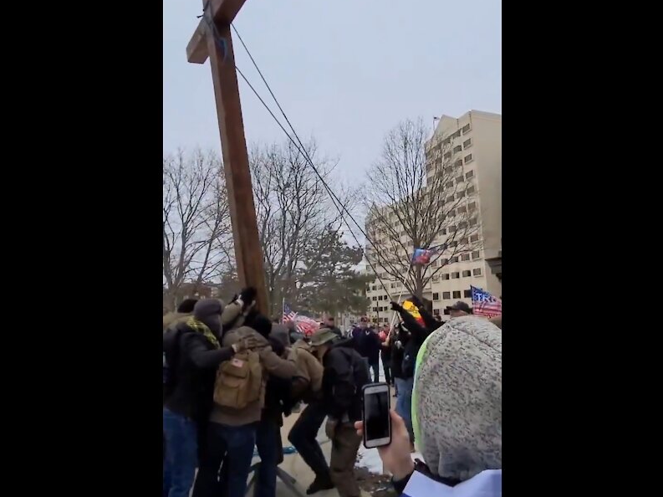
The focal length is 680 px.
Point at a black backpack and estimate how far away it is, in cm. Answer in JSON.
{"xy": [170, 362], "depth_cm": 459.6}
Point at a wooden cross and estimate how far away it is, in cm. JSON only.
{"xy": [226, 97], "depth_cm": 499.5}
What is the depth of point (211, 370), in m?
4.741
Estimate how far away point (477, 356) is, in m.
2.695
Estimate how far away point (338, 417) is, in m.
5.999
